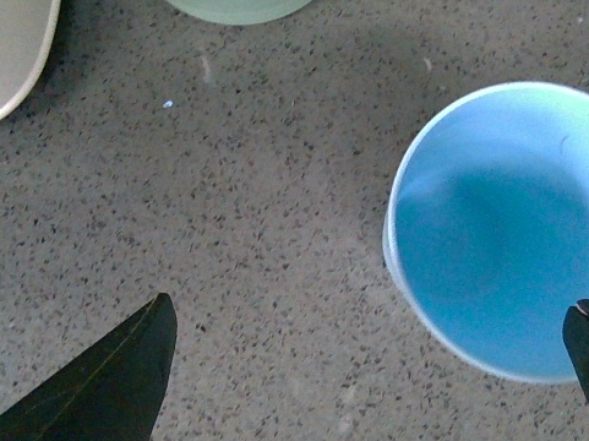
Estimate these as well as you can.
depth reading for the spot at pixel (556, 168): 151 millimetres
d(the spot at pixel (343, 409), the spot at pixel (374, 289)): 49 millimetres
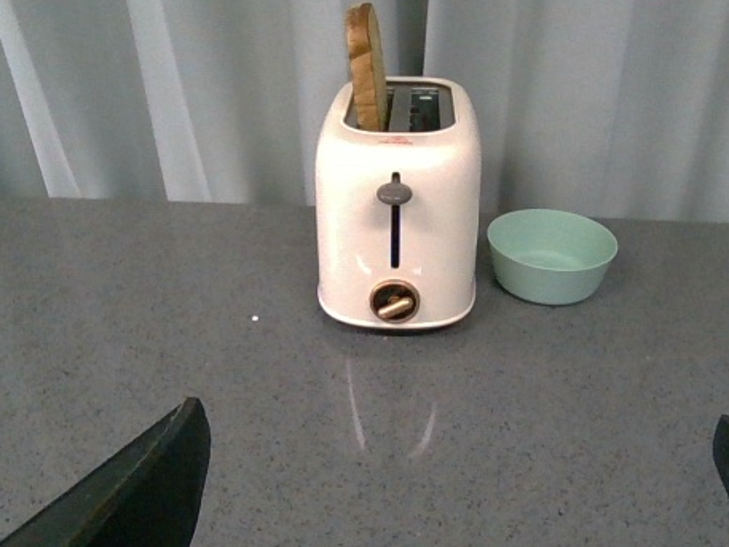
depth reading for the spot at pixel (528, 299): 570 millimetres
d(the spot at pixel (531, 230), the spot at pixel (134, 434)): 421 millimetres
